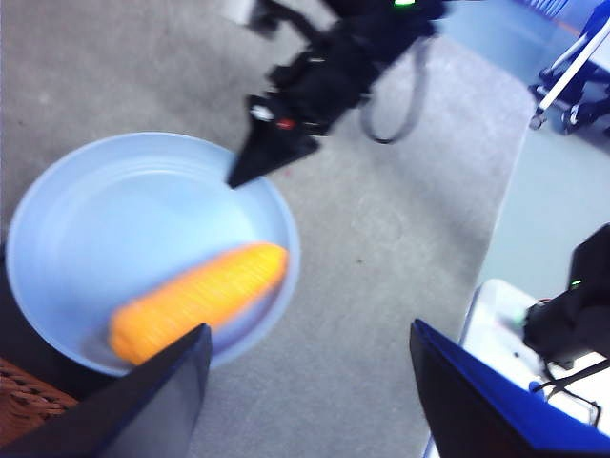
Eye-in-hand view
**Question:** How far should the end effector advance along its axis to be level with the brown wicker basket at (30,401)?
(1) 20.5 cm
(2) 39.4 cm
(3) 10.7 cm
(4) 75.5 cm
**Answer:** 3

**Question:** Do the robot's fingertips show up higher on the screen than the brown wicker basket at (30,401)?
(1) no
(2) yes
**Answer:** 2

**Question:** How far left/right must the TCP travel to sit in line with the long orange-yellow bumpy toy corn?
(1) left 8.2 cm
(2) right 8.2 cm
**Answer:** 1

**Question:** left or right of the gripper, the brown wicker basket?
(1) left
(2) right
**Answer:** 1

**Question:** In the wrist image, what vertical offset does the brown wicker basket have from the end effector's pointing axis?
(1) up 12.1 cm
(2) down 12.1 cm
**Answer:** 2

